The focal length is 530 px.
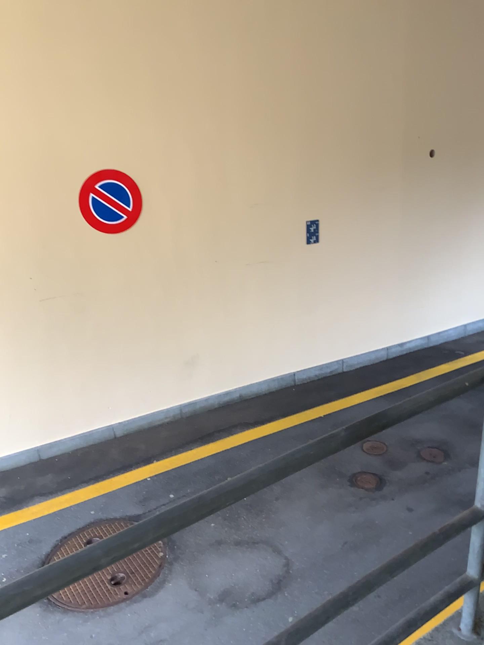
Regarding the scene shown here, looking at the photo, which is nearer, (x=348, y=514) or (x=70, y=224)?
(x=348, y=514)

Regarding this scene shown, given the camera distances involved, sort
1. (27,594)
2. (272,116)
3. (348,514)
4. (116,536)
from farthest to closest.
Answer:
(272,116) → (348,514) → (116,536) → (27,594)

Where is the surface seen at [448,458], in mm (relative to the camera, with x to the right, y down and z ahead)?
(1590, 1096, 4082)

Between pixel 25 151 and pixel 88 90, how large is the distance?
643 mm

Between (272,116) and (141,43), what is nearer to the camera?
(141,43)

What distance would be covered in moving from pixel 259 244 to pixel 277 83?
1.40 m

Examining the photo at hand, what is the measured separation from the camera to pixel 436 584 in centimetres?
287

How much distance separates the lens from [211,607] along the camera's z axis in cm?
295

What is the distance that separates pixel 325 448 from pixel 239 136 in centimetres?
393

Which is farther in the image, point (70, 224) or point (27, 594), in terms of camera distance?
point (70, 224)

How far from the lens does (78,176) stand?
13.3 feet

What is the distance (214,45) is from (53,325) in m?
2.58

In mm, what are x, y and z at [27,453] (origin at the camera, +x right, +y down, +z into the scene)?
(-1774, 1150, 4441)

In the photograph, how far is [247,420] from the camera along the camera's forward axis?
4996 mm

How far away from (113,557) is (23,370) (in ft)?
12.2

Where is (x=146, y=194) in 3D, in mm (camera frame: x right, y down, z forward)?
(-769, -986, 4332)

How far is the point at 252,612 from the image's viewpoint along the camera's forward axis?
2.90m

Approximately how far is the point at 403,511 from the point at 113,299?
2736 millimetres

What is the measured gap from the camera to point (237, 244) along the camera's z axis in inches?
191

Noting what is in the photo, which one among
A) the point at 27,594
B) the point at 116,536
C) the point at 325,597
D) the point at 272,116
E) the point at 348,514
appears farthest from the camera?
the point at 272,116

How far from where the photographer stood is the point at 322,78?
4730 mm

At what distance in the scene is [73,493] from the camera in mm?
4023

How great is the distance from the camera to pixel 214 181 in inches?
180
